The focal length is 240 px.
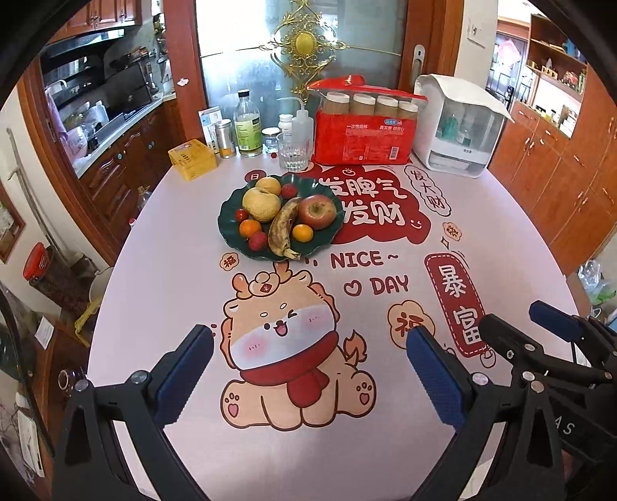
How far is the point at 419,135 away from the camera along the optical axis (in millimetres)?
573

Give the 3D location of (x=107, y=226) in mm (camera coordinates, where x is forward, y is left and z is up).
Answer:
(1018, 1173, 208)

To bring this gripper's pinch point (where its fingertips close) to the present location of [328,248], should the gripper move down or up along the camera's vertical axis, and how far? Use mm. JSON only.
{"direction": "up", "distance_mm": 57}

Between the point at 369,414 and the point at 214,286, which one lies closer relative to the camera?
the point at 369,414

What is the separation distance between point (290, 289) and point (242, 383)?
16.2 centimetres

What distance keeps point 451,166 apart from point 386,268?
0.482 metres

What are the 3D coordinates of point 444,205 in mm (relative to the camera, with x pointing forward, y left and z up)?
(516, -347, 142)

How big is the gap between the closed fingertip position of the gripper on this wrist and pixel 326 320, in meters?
0.219

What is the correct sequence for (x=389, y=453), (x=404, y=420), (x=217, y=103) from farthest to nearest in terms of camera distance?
(x=217, y=103) → (x=404, y=420) → (x=389, y=453)

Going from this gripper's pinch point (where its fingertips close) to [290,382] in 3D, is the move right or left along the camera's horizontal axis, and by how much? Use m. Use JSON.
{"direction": "left", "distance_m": 0.022}

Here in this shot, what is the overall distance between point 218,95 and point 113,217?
106.8cm

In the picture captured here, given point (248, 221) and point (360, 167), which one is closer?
point (248, 221)

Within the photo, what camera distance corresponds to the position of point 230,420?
250mm

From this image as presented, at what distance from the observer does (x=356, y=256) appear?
0.415 m

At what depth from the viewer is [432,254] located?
420 millimetres

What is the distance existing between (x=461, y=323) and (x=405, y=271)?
140 mm

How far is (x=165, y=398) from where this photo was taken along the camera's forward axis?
2.46 inches

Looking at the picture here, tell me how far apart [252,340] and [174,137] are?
221.4cm

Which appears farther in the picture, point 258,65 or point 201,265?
point 258,65

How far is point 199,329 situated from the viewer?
10.1cm

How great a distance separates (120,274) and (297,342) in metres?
0.392

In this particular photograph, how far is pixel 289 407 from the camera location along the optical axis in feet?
0.869

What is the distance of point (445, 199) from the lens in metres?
0.531

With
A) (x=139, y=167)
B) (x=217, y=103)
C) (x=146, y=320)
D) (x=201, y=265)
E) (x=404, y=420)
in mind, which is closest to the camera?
(x=404, y=420)

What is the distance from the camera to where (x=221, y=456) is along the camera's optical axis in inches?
8.53

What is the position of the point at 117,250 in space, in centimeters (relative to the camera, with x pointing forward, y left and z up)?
(106.7, 111.6, 6.3)

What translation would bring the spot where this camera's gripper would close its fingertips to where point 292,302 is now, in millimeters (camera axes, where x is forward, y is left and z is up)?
(230, 22, -28)
